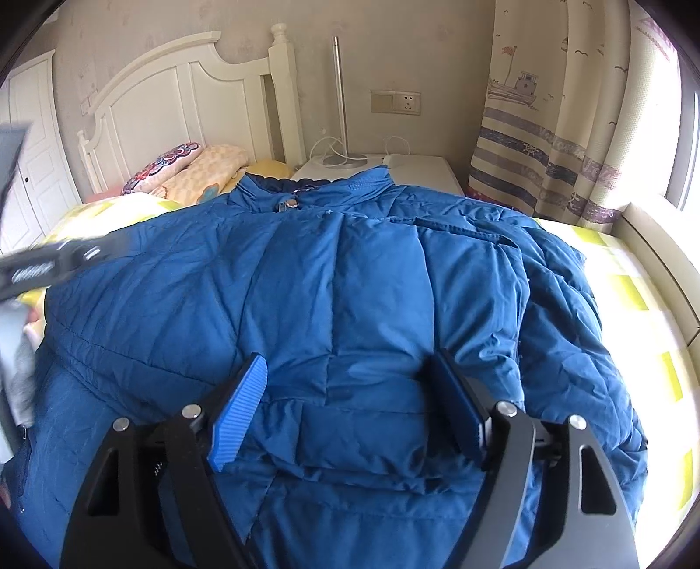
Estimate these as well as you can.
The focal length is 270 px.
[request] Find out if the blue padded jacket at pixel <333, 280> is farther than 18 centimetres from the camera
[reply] No
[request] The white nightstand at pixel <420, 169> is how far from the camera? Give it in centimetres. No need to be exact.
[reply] 80
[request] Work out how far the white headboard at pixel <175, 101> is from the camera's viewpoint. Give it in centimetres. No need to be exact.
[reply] 82
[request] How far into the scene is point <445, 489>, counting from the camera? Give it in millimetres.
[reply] 82
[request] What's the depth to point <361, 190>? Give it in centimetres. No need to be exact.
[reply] 26
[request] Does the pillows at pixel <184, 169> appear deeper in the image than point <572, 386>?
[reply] Yes
